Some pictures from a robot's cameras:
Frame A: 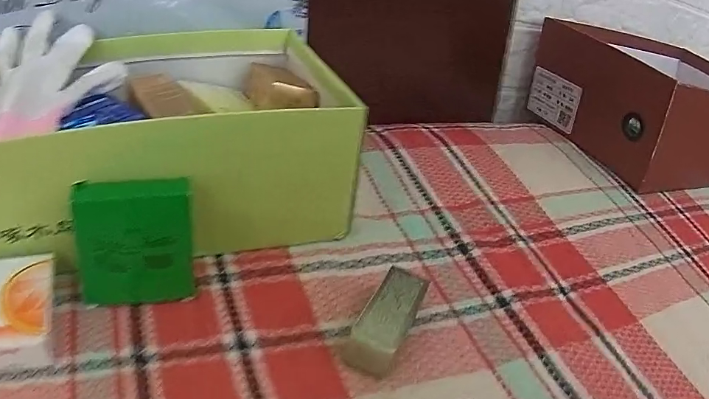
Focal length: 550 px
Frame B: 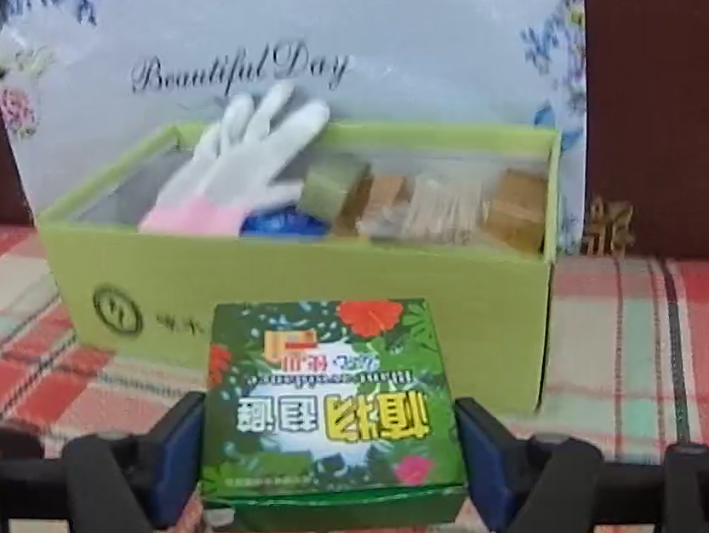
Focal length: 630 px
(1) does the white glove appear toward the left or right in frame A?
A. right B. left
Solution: B
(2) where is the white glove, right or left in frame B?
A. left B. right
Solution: A
